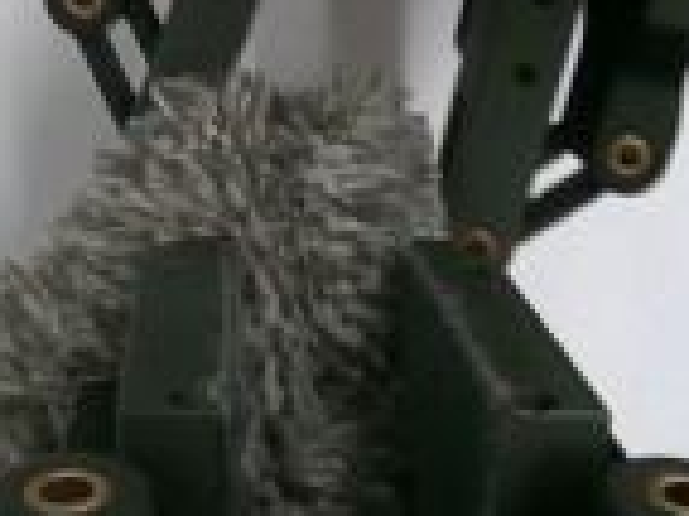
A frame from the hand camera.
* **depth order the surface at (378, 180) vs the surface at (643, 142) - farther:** the surface at (643, 142)
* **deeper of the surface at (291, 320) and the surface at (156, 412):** the surface at (291, 320)
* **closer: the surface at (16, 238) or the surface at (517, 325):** the surface at (517, 325)
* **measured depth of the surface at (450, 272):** 9.6 centimetres
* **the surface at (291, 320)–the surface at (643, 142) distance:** 6.5 centimetres
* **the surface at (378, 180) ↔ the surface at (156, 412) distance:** 4.1 centimetres
